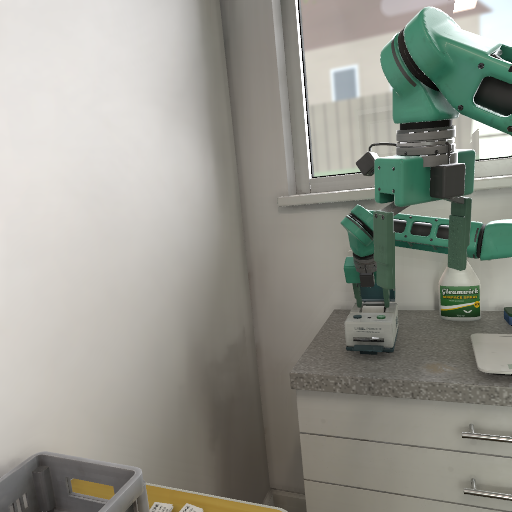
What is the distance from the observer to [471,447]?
2.969ft

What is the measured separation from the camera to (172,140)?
44.23 inches

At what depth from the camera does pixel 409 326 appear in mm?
1215

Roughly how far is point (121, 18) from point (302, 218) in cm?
76.3

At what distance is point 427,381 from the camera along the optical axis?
887 millimetres

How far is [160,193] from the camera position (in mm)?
1065

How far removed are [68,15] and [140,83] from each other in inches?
8.55

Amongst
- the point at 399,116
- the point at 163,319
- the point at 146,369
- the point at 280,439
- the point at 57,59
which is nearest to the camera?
the point at 399,116

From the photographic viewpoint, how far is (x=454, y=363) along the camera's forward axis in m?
0.956

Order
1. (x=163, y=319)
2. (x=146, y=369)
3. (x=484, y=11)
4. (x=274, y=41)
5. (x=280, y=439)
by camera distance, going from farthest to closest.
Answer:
(x=484, y=11), (x=280, y=439), (x=274, y=41), (x=163, y=319), (x=146, y=369)

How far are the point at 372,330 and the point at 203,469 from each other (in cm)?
60.7

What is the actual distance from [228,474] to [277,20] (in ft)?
4.660

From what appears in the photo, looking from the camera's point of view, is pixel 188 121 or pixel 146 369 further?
pixel 188 121

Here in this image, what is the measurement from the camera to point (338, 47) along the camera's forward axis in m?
2.957

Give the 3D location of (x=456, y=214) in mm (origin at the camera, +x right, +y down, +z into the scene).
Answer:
(253, -52, 557)

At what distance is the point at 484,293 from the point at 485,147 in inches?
72.14

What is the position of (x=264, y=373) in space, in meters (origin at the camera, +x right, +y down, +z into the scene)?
(0.031, 0.423, 1.590)

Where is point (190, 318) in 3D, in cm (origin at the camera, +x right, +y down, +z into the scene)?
(-17.4, 16.6, 117.4)

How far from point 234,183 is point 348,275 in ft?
1.831

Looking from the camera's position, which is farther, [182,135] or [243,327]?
[243,327]

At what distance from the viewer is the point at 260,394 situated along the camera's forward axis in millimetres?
1611

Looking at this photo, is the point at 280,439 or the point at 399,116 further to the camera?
the point at 280,439

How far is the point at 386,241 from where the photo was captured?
19.79 inches
